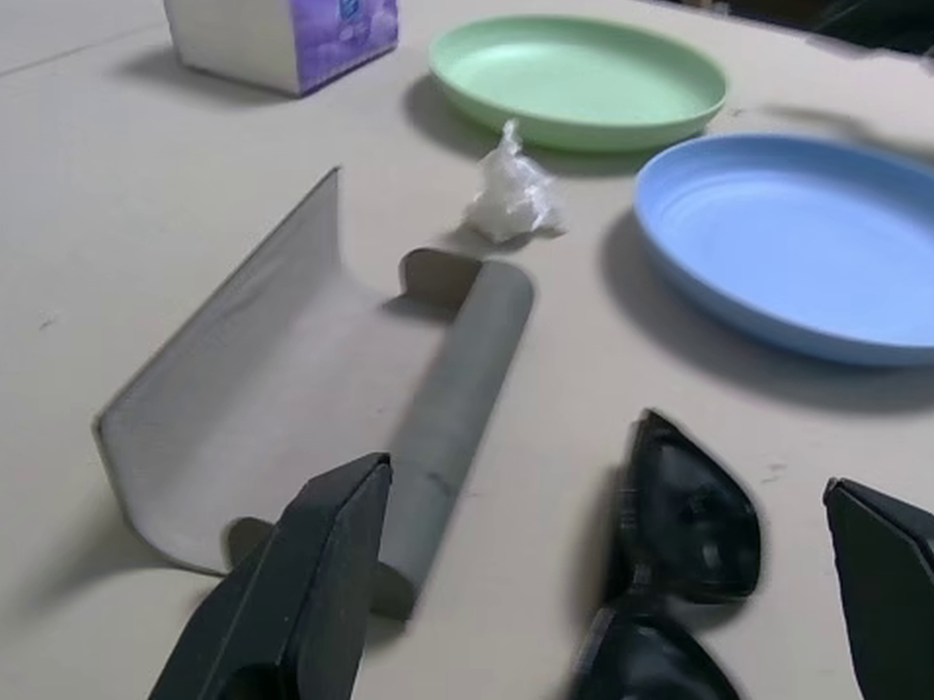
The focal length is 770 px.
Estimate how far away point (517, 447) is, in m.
0.27
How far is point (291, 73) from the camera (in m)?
0.45
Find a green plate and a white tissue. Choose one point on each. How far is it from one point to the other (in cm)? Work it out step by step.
Green plate: at (587, 84), depth ≈ 50.0 cm
White tissue: at (513, 205), depth ≈ 34.9 cm
Gap across the image ≈ 13.6 cm
Depth gap = 50.0 - 34.9 = 15.1 cm
Straight-line distance = √(gap across the image² + depth gap²) = √(13.6² + 15.1²) = 20.3 cm
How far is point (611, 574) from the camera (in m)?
0.22
